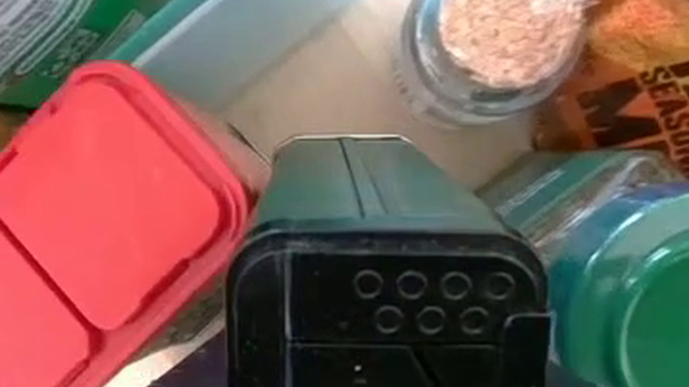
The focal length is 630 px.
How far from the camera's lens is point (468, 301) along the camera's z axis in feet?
0.205

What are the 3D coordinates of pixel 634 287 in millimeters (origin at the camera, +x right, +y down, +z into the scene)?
(42, 14, 93)

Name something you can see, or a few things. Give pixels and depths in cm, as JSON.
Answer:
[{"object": "black-lidded jar", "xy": [383, 309], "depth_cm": 6.2}]

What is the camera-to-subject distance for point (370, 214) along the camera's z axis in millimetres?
68

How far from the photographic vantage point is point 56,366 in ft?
0.361

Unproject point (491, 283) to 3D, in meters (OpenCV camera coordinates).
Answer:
(0.014, 0.009, 0.062)

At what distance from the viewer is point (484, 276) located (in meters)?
0.062

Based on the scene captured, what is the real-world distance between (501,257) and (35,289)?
8.7cm

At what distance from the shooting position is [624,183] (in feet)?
0.387

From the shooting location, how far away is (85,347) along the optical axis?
109 millimetres

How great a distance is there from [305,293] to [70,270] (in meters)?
0.066

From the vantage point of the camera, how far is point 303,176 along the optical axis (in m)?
0.090

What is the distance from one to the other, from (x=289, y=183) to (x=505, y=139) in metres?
0.127

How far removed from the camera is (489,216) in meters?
0.071

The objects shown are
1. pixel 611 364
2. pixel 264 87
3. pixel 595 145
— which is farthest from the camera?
pixel 264 87

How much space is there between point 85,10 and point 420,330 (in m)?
0.117

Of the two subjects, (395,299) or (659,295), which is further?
(659,295)

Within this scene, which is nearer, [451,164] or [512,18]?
[512,18]
